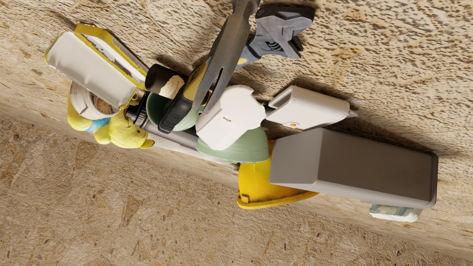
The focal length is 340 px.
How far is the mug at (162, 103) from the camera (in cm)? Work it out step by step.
Edges: (145, 106), (195, 124)
True size across the view ~ 10.3 cm
Size in the image = sqrt((195 - 145)**2 + (124 - 106)**2) = 53 px
Distance from the camera = focal length * true size / size in the image = 340 * 10.3 / 53 = 66.1 cm
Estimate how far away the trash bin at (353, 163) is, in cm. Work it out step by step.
Edges: (272, 150), (436, 184)
True size across the view ~ 30.3 cm
Size in the image = sqrt((436 - 272)**2 + (184 - 150)**2) = 167 px
Distance from the camera = focal length * true size / size in the image = 340 * 30.3 / 167 = 61.7 cm
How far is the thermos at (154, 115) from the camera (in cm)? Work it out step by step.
Edges: (126, 109), (198, 138)
True size across the view ~ 17.3 cm
Size in the image = sqrt((198 - 126)**2 + (138 - 109)**2) = 78 px
Distance from the camera = focal length * true size / size in the image = 340 * 17.3 / 78 = 75.4 cm
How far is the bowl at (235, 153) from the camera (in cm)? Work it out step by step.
Edges: (196, 149), (267, 136)
True size across the view ~ 14.5 cm
Size in the image = sqrt((267 - 196)**2 + (149 - 136)**2) = 72 px
Distance from the camera = focal length * true size / size in the image = 340 * 14.5 / 72 = 68.5 cm
